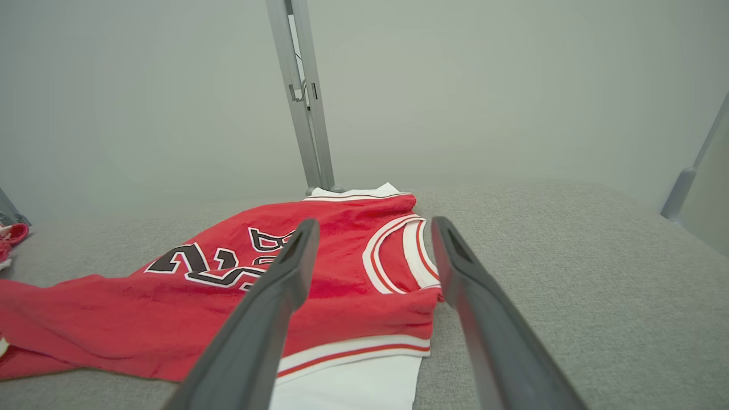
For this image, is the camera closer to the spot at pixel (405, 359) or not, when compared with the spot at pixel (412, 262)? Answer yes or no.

yes

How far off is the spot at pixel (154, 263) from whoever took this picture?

Looking through the camera, the spot at pixel (154, 263) is about 10.7 inches away.

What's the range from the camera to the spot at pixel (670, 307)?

The depth at the spot at pixel (670, 307) is 8.8 inches.

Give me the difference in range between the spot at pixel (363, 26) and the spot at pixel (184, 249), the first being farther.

The camera's distance to the spot at pixel (363, 26) is greater than its distance to the spot at pixel (184, 249) by 11.3 inches.

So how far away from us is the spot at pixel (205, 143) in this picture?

The estimated depth of the spot at pixel (205, 143) from the camera is 28.0 inches.

